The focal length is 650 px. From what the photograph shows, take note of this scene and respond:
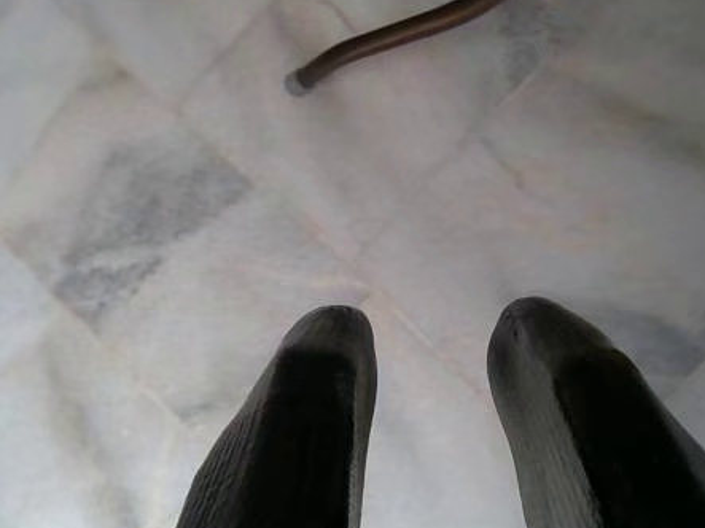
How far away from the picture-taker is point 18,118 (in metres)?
0.851

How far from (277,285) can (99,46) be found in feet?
1.319

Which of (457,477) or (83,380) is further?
(83,380)

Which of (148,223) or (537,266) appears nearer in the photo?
(537,266)

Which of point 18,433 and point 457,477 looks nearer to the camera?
point 457,477

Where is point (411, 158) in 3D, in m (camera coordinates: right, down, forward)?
(0.065, -0.114, 0.705)

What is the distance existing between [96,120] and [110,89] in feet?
0.138

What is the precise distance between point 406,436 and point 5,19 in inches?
29.32

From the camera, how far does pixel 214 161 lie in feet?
2.501

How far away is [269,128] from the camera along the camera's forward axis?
753mm

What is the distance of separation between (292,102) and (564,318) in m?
0.697

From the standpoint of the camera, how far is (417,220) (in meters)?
0.693

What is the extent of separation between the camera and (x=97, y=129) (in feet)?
2.680

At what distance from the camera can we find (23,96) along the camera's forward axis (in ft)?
2.807

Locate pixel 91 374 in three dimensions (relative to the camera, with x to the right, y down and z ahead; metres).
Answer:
(-0.298, 0.128, 0.755)

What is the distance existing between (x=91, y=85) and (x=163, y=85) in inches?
3.95

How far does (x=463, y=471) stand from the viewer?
64.0 cm

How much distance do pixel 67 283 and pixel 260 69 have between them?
34.0 centimetres

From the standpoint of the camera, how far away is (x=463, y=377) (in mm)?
657

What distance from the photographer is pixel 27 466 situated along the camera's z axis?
2.486 feet

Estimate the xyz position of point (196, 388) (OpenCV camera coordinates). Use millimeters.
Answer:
(-171, 139, 720)
